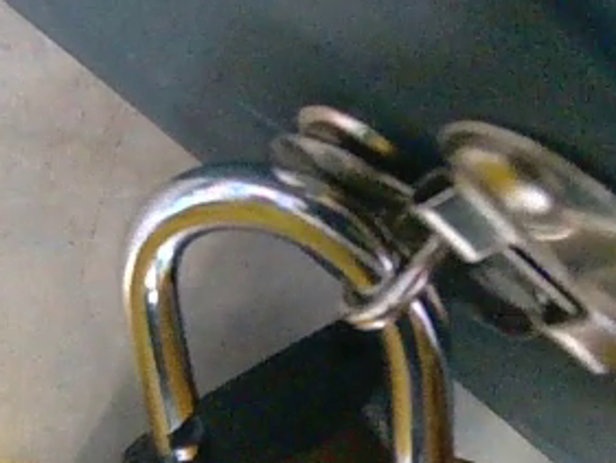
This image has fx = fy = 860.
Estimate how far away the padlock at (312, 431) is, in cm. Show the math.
True size ~ 2.6 cm
Edges: (152, 431), (448, 431)
Size in the image = 448 - 152 = 296 px
Depth = focal length * true size / size in the image = 860 * 2.6 / 296 = 7.6 cm
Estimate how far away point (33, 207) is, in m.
0.095
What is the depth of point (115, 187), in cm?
9.7
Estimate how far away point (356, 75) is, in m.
0.055
